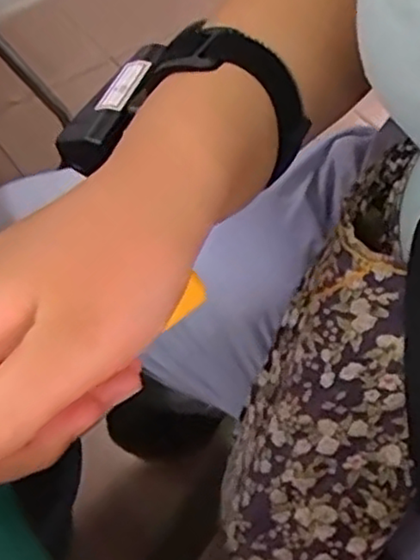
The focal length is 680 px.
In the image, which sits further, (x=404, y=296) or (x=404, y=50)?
(x=404, y=296)

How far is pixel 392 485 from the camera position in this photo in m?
0.303

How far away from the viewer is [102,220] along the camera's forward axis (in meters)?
0.212

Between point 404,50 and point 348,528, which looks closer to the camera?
point 404,50

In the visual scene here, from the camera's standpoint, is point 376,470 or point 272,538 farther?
point 272,538

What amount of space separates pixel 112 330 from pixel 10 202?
1.199 feet

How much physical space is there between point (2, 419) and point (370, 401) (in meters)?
0.167

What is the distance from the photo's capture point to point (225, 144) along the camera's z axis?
241 millimetres

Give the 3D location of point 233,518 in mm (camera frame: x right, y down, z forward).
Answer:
(12, 118, 358)

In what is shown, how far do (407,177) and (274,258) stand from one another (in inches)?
3.43

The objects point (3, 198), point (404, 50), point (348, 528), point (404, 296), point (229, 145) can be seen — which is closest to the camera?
point (404, 50)

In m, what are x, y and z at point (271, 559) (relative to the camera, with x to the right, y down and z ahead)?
(0.028, 0.129, 0.337)

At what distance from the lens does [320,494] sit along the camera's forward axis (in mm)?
315

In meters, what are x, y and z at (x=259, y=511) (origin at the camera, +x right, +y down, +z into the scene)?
(0.023, 0.109, 0.339)

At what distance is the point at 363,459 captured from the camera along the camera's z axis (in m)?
0.304

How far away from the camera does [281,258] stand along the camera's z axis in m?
0.380

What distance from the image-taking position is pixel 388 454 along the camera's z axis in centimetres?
30.0

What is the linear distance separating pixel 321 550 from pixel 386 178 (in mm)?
177

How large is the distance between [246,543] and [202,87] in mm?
218

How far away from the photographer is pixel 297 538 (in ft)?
1.066

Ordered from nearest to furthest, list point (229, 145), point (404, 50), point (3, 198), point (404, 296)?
point (404, 50) → point (229, 145) → point (404, 296) → point (3, 198)

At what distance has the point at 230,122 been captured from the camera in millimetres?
249

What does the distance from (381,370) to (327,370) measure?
0.025m
